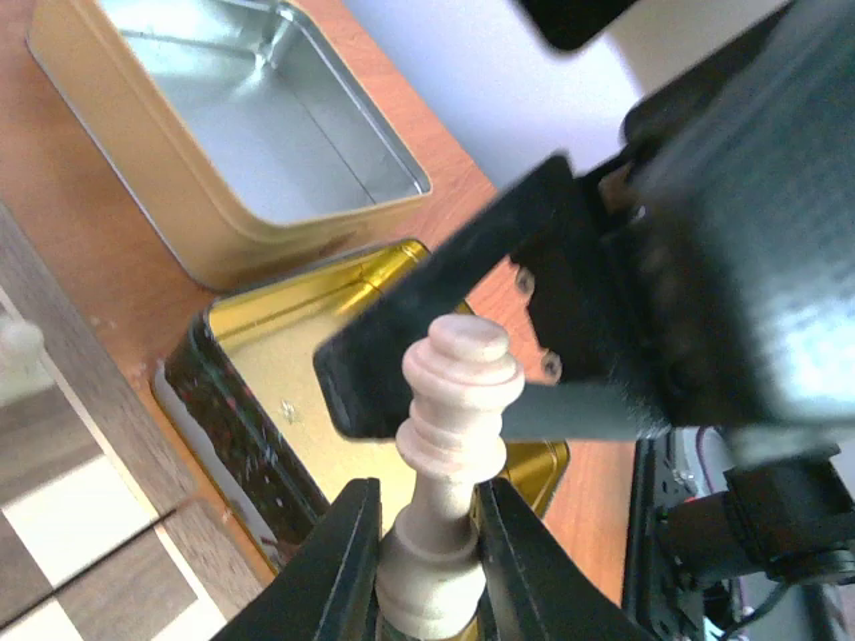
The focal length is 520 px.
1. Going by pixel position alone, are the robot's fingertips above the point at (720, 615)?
Yes.
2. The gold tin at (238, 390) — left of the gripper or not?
Yes.
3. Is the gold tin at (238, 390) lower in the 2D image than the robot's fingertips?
No.
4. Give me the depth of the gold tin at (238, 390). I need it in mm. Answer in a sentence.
Its depth is about 191 millimetres.
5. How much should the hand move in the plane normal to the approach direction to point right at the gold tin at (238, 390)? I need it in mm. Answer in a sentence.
Go 70 millimetres to the left and 31 millimetres down.
